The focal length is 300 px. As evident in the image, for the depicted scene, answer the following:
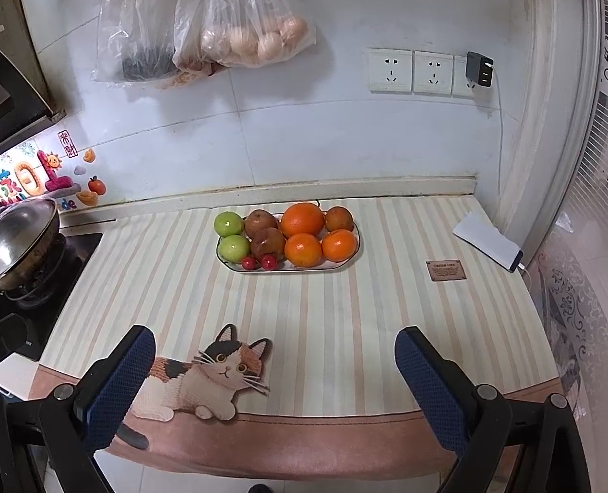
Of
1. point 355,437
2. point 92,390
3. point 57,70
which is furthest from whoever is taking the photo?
point 57,70

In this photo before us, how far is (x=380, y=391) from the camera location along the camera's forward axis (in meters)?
0.379

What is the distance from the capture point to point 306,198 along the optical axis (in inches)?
27.34

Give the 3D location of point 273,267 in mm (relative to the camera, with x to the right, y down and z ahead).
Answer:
(-53, 37, 514)

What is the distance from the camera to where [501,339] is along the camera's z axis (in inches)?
15.91

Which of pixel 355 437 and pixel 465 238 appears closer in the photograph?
pixel 355 437

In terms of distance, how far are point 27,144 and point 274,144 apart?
0.725 metres

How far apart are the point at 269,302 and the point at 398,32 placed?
21.79 inches

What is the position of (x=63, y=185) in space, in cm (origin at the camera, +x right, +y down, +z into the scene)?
(-69.8, -18.2, 64.9)

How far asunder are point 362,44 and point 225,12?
251mm

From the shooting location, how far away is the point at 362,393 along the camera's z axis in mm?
380

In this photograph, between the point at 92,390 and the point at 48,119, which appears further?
the point at 48,119

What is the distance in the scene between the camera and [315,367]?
0.416m

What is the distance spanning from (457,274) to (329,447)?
37.4 cm

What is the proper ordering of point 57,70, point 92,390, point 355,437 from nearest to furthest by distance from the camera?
1. point 92,390
2. point 355,437
3. point 57,70

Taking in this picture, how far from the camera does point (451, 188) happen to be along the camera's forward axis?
0.667 meters

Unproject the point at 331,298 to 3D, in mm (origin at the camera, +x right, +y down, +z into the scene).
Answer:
(47, 88, 502)

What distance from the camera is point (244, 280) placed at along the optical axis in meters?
0.544

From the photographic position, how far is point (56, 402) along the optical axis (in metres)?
0.054

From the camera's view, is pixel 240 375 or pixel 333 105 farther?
pixel 333 105

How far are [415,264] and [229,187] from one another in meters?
0.453

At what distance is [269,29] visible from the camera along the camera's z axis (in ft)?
1.219

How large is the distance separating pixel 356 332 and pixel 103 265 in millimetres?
590
